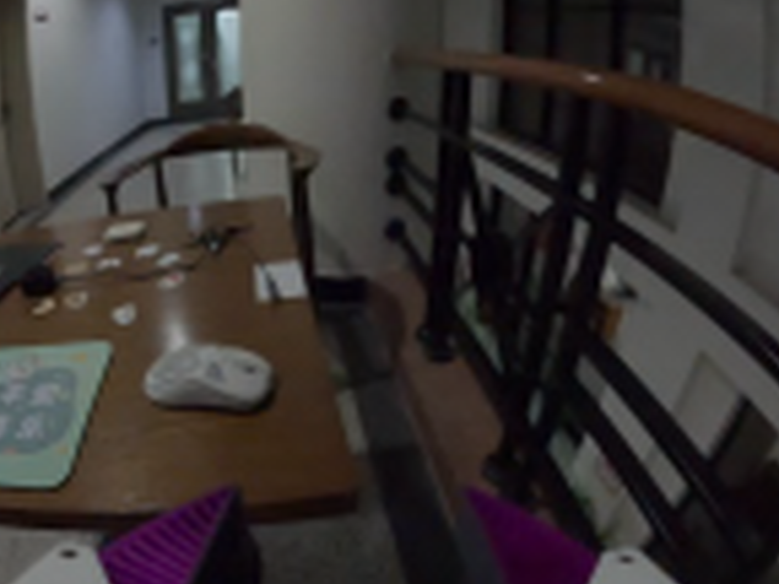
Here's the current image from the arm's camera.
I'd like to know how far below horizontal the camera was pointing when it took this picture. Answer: ~29 degrees
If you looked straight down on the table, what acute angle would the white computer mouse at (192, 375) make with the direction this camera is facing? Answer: ~80 degrees
